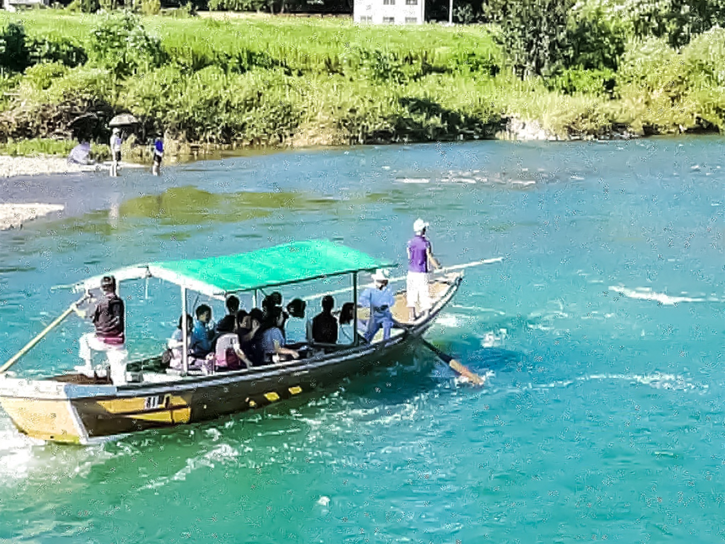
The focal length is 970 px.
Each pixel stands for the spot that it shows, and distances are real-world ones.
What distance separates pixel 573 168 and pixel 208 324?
1305 inches

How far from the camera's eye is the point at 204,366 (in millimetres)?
15320

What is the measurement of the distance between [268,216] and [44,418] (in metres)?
21.2

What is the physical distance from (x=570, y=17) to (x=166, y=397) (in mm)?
61496

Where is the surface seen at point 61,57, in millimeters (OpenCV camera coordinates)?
(-19549, -13901, 63094)

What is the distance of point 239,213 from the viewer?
35125 mm

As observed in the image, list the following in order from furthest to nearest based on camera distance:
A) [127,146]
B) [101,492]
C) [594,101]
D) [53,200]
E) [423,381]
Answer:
[594,101], [127,146], [53,200], [423,381], [101,492]

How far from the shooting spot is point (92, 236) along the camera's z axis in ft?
101

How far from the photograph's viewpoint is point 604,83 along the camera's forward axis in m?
67.4

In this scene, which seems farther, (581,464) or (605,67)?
(605,67)

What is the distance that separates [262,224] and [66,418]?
1969 centimetres

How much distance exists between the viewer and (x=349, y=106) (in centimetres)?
5897

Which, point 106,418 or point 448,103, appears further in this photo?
point 448,103

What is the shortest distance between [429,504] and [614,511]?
8.20 ft

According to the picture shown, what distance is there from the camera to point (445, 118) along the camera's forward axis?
203ft

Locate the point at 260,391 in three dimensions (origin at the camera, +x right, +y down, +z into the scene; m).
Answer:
(-1.63, 1.91, 15.61)

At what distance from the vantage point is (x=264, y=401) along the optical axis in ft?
51.9

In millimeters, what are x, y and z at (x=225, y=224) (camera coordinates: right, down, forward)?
(-4654, -1620, 33094)

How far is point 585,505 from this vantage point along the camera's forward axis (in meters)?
13.4

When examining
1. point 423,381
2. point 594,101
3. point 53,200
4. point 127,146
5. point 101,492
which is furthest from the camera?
point 594,101

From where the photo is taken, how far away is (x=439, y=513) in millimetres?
13141

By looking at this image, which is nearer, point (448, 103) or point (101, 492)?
point (101, 492)

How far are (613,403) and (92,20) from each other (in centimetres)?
6483
